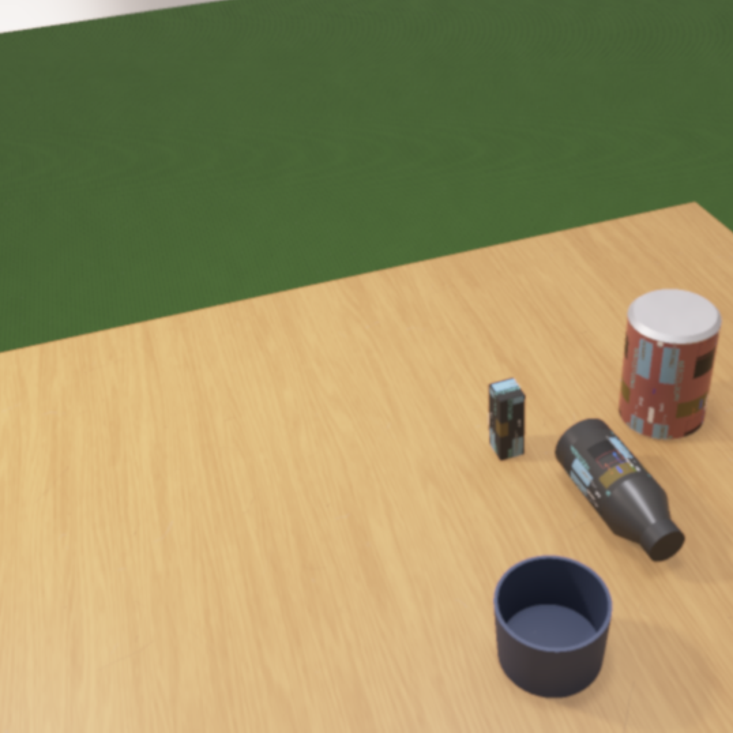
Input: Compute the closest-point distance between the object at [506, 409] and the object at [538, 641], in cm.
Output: 14.9
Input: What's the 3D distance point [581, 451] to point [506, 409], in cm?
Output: 6.9
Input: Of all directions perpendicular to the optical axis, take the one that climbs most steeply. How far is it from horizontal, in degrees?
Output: 52
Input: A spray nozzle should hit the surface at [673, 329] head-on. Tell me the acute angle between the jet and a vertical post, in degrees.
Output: 1
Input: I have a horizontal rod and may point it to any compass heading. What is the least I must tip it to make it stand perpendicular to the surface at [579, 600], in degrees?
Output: 2
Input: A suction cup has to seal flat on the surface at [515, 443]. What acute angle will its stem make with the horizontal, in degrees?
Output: 0
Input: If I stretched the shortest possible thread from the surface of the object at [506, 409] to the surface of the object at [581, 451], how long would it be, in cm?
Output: 3.3
